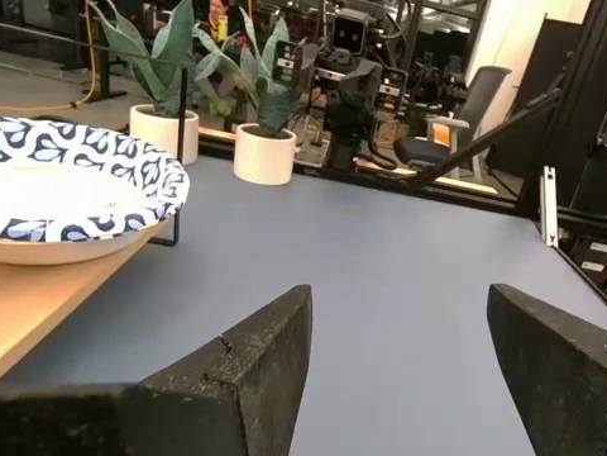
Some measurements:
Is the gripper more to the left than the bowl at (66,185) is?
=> nope
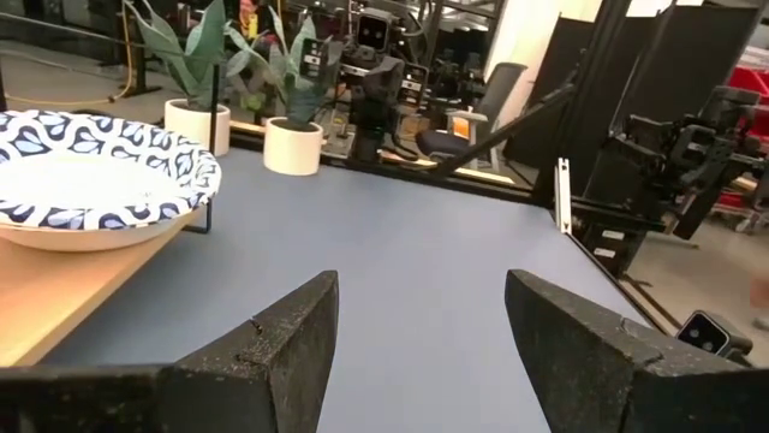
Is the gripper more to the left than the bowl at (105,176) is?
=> nope
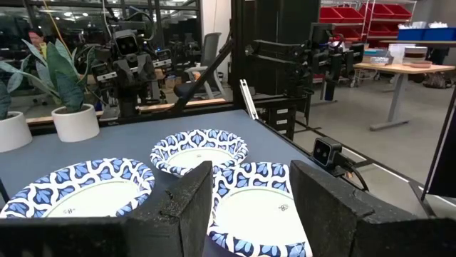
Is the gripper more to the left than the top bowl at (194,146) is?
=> nope
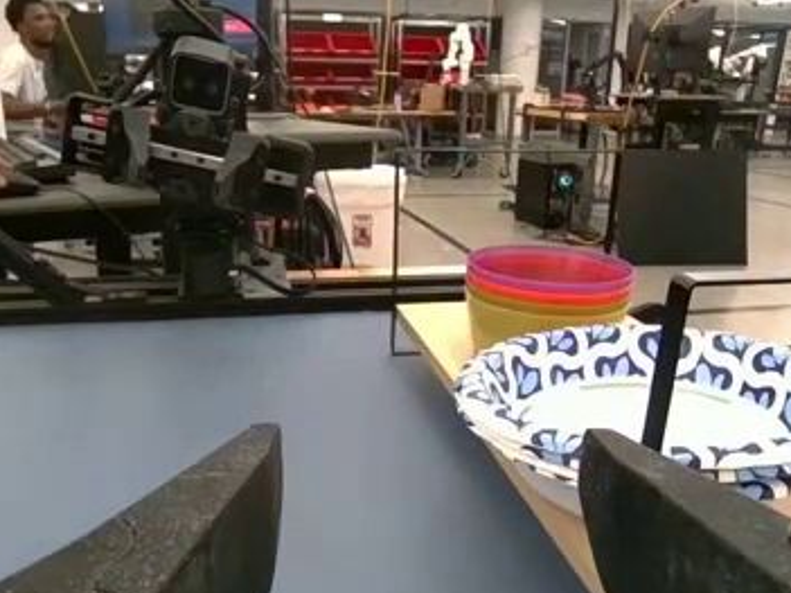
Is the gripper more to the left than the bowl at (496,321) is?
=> yep
